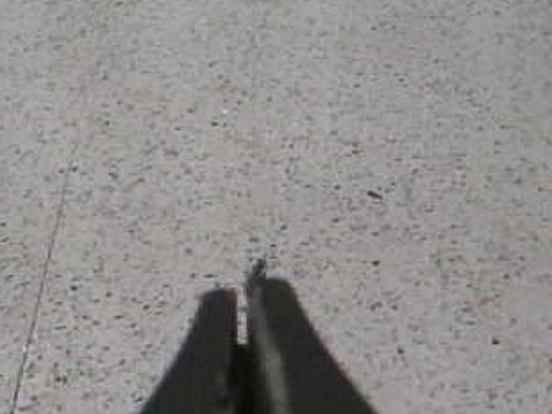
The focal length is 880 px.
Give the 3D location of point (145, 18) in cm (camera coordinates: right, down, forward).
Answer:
(-6.7, -9.6, 44.1)

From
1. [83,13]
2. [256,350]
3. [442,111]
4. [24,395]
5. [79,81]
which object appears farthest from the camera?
[83,13]

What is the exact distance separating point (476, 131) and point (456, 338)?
0.104m

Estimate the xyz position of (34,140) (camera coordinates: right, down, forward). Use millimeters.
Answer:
(-105, -29, 380)

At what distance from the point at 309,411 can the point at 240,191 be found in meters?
0.267

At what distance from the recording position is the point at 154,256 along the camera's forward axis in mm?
330

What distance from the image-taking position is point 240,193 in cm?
34.9

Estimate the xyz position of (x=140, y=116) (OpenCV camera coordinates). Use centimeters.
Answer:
(-6.0, -4.0, 38.6)

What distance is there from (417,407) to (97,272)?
123 mm

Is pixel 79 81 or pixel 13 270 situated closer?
pixel 13 270

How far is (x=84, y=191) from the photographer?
13.97 inches

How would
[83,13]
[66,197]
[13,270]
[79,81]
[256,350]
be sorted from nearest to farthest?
[256,350] < [13,270] < [66,197] < [79,81] < [83,13]

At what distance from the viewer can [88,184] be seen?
1.175 feet

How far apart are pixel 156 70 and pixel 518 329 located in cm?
20.3

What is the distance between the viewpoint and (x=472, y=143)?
0.363 metres

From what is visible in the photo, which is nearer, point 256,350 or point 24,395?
point 256,350

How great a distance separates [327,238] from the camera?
1.085ft

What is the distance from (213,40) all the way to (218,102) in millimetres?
50

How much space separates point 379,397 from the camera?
0.935 feet

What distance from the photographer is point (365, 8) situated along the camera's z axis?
0.436 metres

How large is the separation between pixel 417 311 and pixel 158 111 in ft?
0.494

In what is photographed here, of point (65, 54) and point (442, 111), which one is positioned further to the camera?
point (65, 54)

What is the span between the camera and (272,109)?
38.4cm
